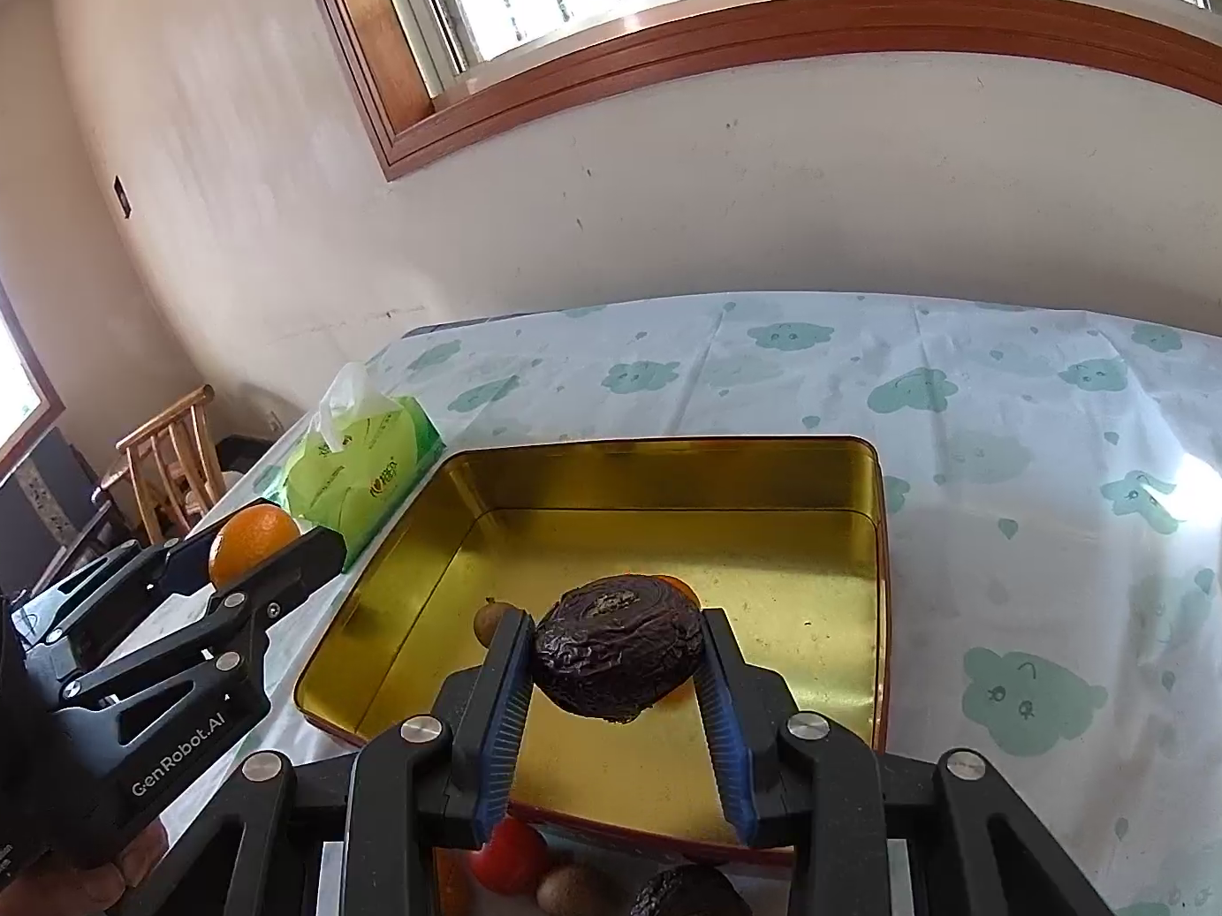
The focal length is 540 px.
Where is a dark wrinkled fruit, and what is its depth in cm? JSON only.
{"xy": [618, 641], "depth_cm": 10.3}
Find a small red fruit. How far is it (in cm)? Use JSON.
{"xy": [515, 860], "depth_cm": 15.3}
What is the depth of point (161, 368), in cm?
193.0
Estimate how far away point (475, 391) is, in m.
0.48
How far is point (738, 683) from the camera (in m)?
0.09
